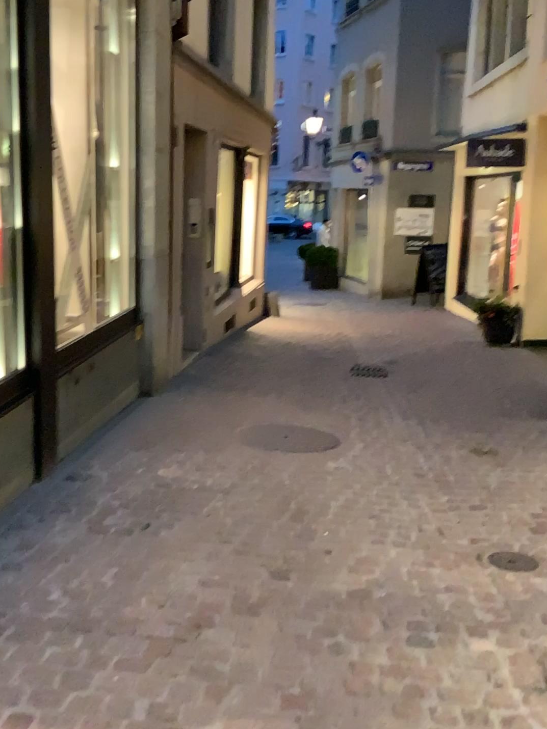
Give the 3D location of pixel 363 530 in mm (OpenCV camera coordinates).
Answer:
(403, 744, 3730)

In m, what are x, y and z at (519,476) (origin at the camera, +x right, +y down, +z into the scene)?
(1.32, 0.60, 4.44)

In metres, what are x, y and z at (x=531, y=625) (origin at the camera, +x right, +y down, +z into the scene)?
(0.89, 0.90, 2.91)

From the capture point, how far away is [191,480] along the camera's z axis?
14.0 ft

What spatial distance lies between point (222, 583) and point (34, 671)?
0.85m

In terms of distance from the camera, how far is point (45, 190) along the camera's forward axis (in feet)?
13.1

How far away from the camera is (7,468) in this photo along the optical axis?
3881 millimetres

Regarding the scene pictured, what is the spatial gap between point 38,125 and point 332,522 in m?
2.36

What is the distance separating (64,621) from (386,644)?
1.05 metres

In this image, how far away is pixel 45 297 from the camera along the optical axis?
3999 millimetres

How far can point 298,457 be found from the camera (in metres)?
4.74

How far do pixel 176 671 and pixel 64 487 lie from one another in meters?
1.77

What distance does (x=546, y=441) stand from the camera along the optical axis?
4.97 meters

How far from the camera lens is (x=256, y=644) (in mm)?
2654

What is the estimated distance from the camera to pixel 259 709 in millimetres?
2299

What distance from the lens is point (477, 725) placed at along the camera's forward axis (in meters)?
2.31
